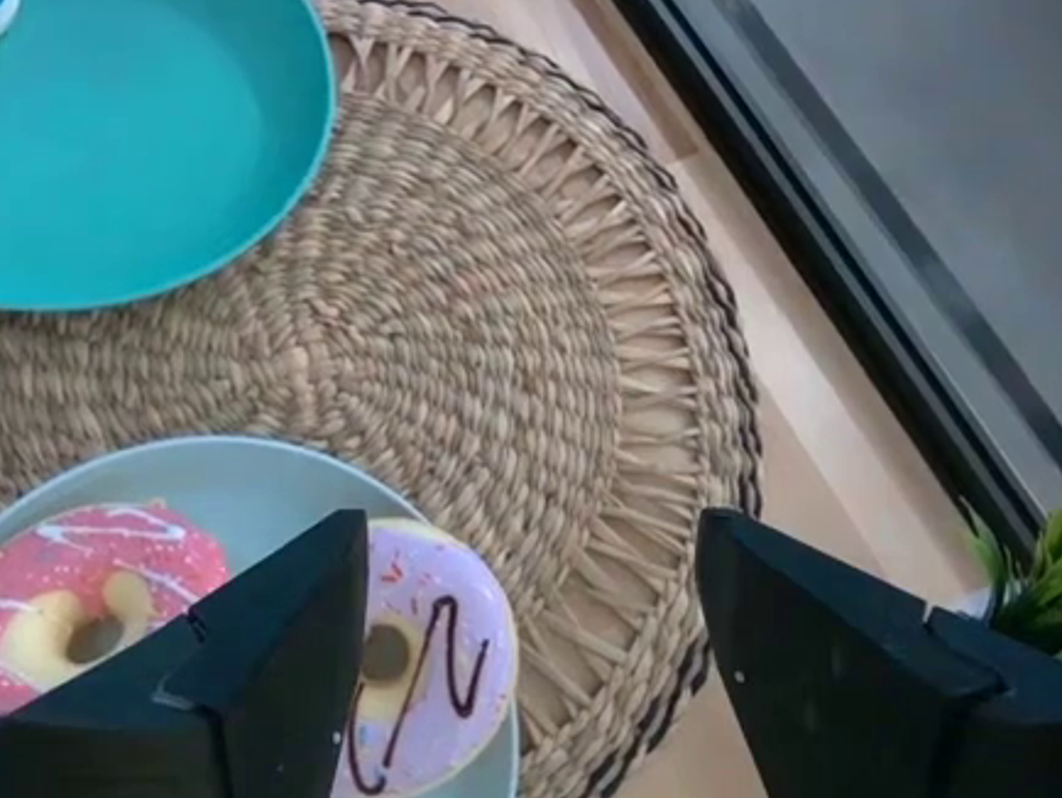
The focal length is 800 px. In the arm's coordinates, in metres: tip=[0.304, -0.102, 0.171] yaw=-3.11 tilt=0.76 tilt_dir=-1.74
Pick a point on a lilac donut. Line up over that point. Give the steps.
Lilac donut: at (419, 654)
Going straight down, the gripper lands at: (427, 648)
Error right in the image ≈ -0.002 m
Error up in the image ≈ -0.002 m
Image right, in the arm's axes = (cos(yaw), sin(yaw)) = (cos(-3.11), sin(-3.11)) = (-1.000, -0.032)
Image up, in the arm's axes = (-sin(yaw), cos(yaw)) = (0.032, -1.000)
Move = error right × image right + error up × image up = -0.002 × (-1.000, -0.032) + (-0.002) × (0.032, -1.000) = (0.002, 0.002) m
New position = tip + move = (0.304, -0.102) + (0.002, 0.002) = (0.306, -0.100) m
Length of the move = √(0.002² + 0.002²) = 0.003 m
Lined up before moving (within 0.02 m)? 0.003 < 0.02, so yes
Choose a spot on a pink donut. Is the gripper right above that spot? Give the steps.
Pink donut: at (77, 622)
Going straight down, the gripper lands at: (427, 648)
Error right in the image ≈ -0.100 m
Error up in the image ≈ 0.006 m
Image right, in the arm's axes = (cos(yaw), sin(yaw)) = (cos(-3.11), sin(-3.11)) = (-1.000, -0.032)
Image up, in the arm's axes = (-sin(yaw), cos(yaw)) = (0.032, -1.000)
Move = error right × image right + error up × image up = -0.100 × (-1.000, -0.032) + 0.006 × (0.032, -1.000) = (0.100, -0.003) m
New position = tip + move = (0.304, -0.102) + (0.100, -0.003) = (0.404, -0.105) m
Length of the move = √(0.100² + (-0.003)²) = 0.100 m
Lined up (within 0.02 m)? 0.100 ≥ 0.02, so no
